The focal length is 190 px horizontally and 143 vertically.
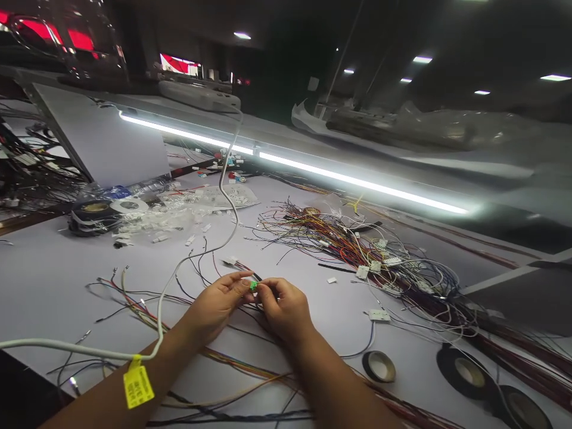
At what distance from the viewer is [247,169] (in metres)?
0.869

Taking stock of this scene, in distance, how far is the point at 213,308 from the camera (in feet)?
0.880

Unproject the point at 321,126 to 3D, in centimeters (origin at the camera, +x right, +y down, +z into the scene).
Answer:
(5.0, -16.7, 26.9)

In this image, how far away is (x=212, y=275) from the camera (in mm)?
393

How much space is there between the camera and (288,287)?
0.998 ft

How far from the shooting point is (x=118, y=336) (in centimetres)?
27.6

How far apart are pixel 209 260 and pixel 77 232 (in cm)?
30.6

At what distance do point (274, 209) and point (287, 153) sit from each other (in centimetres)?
39.9

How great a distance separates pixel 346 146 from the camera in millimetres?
220

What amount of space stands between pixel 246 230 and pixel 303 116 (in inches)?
15.15

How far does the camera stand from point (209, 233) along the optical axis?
49.3 centimetres

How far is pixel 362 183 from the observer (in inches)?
9.96

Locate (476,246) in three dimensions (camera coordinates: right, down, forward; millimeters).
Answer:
(668, 152, 687)

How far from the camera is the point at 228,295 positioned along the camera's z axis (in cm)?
28.4

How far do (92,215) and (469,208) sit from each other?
688 millimetres

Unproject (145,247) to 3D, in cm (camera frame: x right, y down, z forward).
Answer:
(-32.3, 10.1, 42.4)

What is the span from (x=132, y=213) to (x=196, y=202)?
5.90 inches

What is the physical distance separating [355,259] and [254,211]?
1.135 ft
